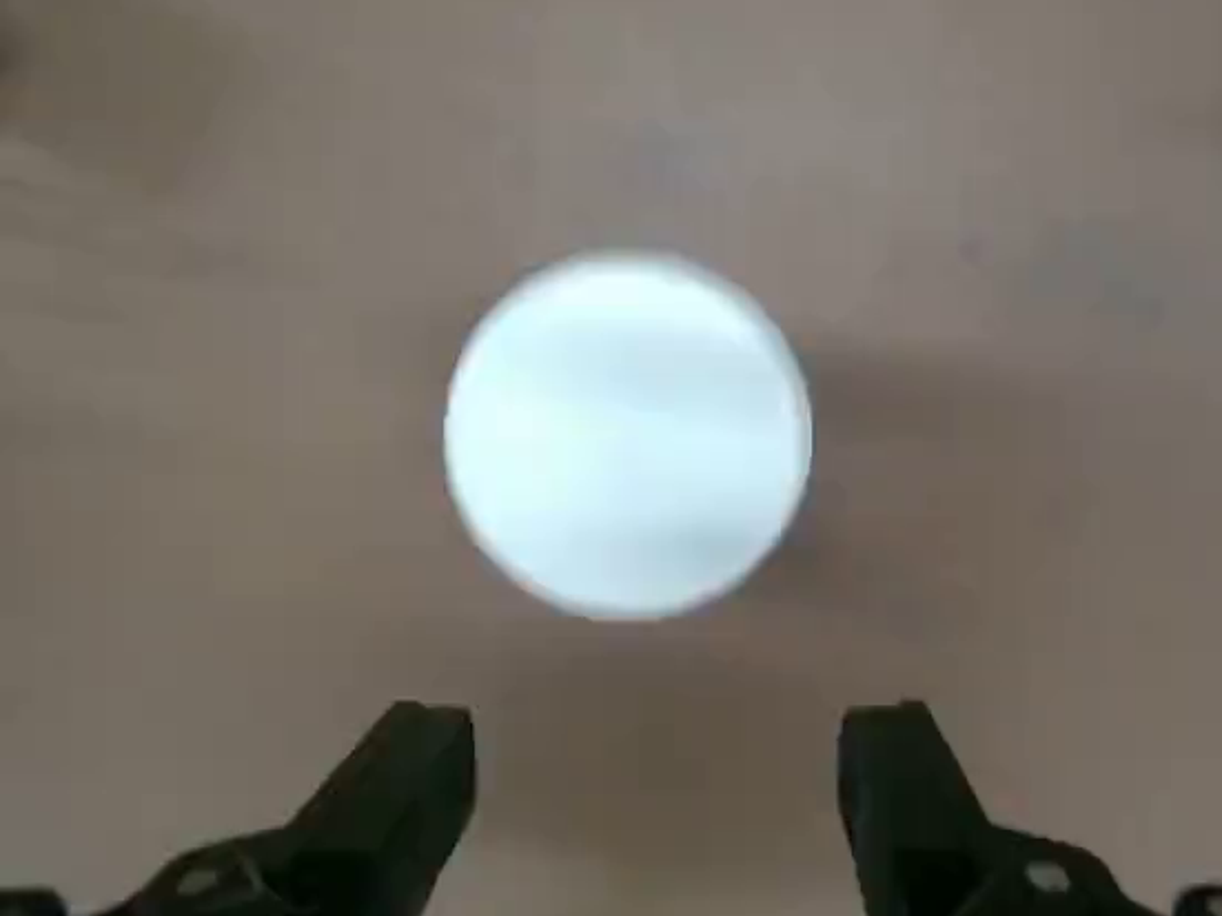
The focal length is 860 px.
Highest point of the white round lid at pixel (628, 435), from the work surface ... 2.5 centimetres
